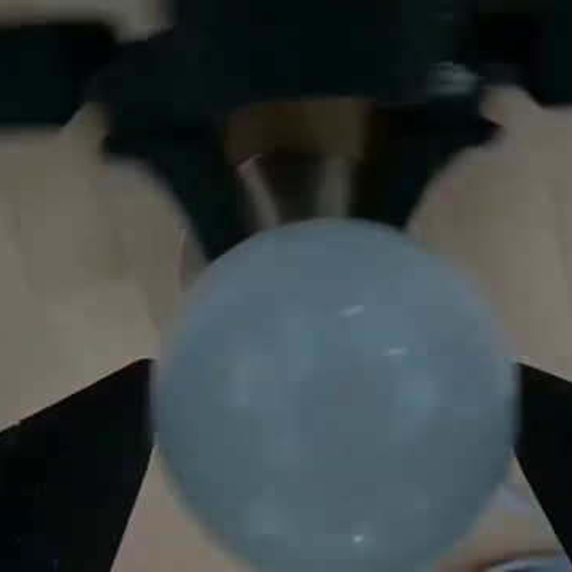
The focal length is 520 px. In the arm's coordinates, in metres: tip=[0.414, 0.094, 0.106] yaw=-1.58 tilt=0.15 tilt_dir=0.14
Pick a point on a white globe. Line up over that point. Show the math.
White globe: pixel (336, 396)
Where the gripper would land: (327, 376)
Offset right in the picture ≈ 0.000 m
Offset up in the picture ≈ 0.005 m (as if seen from straight overhead; perspective puts the point's pixel below the landing spot)
Picture right, in the arm's axes = (cos(yaw), sin(yaw)) = (cos(-1.58), sin(-1.58)) = (-0.009, -1.000)
Picture up, in the arm's axes = (-sin(yaw), cos(yaw)) = (1.000, -0.009)
Move = offset right · picture right + offset up · picture up = 0.000 · (-0.009, -1.000) + 0.005 · (1.000, -0.009) = (0.005, 0.000) m
Target = tip + move = (0.414, 0.094) + (0.005, 0.000) = (0.419, 0.094) m
Distance to move = √(0.005² + 0.000²) = 0.005 m
Lined up before moving (within 0.02 m)? 0.005 < 0.02, so yes
